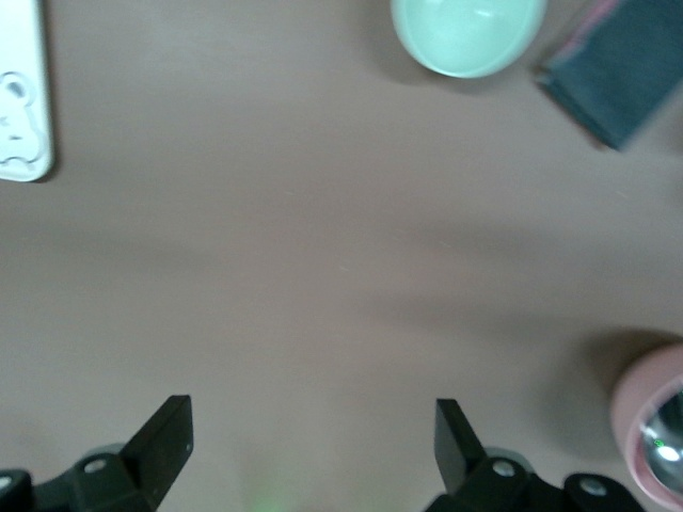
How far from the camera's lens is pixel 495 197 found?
0.45m

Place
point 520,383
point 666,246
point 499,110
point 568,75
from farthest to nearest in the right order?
point 520,383 > point 666,246 > point 499,110 > point 568,75

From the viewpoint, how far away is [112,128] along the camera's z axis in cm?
44.1

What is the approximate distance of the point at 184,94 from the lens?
42.9 cm

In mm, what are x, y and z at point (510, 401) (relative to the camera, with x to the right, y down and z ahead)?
(215, 186, 529)

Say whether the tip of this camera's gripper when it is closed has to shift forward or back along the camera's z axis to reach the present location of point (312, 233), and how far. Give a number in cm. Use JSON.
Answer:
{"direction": "forward", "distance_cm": 30.6}

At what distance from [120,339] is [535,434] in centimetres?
55.4

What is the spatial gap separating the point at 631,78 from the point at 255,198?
1.294 ft

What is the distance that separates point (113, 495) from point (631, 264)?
538mm

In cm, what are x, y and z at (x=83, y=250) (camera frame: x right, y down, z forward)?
(-30.8, -0.9, 48.5)

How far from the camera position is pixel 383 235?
468 mm

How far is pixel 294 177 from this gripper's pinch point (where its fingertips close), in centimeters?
32.6

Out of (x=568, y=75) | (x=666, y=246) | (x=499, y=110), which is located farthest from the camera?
(x=666, y=246)

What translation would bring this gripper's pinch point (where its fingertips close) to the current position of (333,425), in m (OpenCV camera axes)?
(-0.003, 0.164, 0.386)

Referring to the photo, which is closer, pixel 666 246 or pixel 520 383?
pixel 666 246

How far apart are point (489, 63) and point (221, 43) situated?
262mm

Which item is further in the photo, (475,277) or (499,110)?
(475,277)

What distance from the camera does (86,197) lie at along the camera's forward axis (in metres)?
0.47

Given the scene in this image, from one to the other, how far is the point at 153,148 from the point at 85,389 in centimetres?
33.9

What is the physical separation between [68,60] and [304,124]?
25.1cm

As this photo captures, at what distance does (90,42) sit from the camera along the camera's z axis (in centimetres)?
41.6

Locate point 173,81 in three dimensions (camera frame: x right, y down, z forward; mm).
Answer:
(-177, -183, 425)

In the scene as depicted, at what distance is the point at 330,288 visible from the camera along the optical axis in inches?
19.29

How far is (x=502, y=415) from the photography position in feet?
1.76

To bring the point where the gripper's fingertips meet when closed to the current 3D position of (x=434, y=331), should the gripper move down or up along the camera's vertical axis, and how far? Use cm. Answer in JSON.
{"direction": "down", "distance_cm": 3.0}

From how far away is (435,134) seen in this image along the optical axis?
1.422ft
